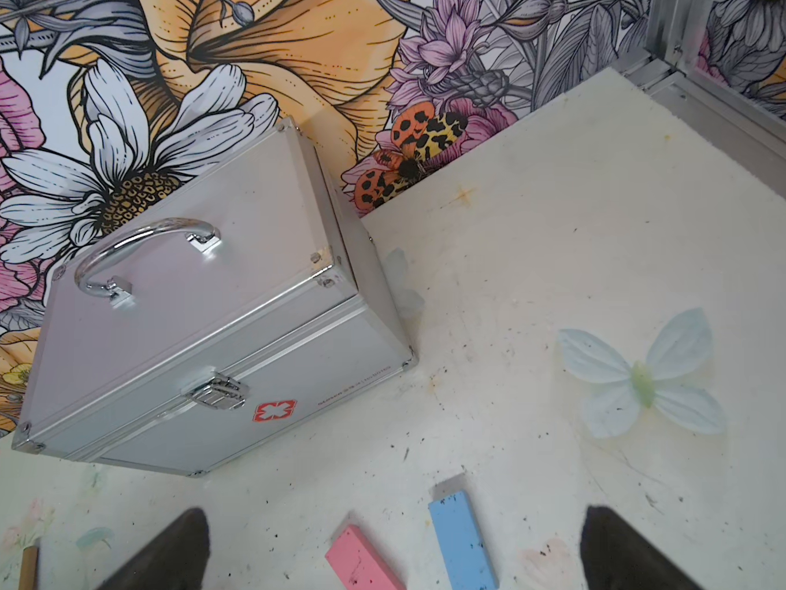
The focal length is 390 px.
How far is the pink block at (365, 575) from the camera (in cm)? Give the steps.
Physical span ≈ 3.3 cm
Opposite edges: (347, 589), (384, 561)
Apparent span = √((384 − 347)² + (589 − 561)²) = 46 px
Distance from the camera = focal length × physical span / apparent span = 390 × 3.3 / 46 = 28.0 cm
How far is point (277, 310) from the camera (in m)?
0.239
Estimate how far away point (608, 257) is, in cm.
33.4
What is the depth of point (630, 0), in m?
0.403
